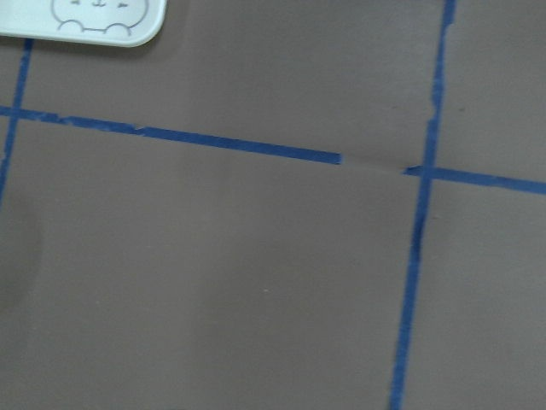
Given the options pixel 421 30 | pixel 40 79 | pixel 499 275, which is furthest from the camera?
pixel 40 79

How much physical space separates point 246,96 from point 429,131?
0.165 m

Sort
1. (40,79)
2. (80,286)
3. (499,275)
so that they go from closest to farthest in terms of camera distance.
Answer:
(499,275) < (80,286) < (40,79)

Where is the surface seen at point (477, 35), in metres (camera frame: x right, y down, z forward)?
(0.175, -0.145, 0.338)

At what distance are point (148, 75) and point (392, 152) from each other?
0.784 ft

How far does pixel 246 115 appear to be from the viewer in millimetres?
361

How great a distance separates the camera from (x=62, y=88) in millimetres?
390

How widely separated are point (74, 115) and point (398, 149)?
308 millimetres

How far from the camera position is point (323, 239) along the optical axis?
1.121 feet

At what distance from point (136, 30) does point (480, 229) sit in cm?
36.0

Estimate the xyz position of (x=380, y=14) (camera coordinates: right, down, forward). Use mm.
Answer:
(95, -169, 352)

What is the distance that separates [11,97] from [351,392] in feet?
1.404

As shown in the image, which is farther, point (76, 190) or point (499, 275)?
point (76, 190)

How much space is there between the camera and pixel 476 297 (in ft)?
1.051

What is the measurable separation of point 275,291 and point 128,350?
0.146m

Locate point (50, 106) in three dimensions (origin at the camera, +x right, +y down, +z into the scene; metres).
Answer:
(-0.221, -0.096, 0.390)

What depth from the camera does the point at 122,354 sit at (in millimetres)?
358

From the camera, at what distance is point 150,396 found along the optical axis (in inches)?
13.81

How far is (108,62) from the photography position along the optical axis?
1.264 feet

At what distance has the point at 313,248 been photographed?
34.2cm

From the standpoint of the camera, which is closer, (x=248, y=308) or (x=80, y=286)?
(x=248, y=308)

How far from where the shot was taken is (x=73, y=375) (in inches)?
14.26
